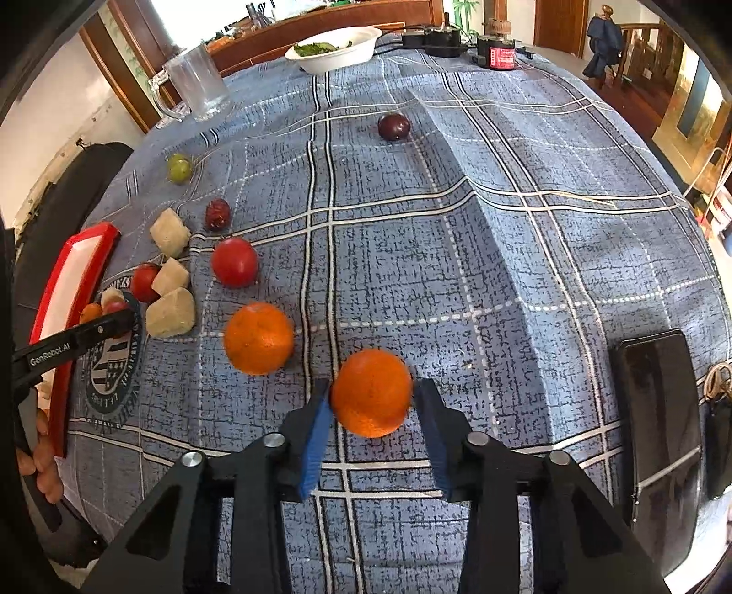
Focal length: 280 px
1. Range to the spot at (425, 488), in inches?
4.2 inches.
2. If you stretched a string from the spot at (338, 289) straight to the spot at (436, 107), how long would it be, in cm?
22.2 centimetres.
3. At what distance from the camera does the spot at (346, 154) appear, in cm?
20.2 centimetres.
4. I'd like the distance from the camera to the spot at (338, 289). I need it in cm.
15.5 centimetres.
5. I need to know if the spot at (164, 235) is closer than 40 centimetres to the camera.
Yes.
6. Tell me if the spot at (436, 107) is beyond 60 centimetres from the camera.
No.
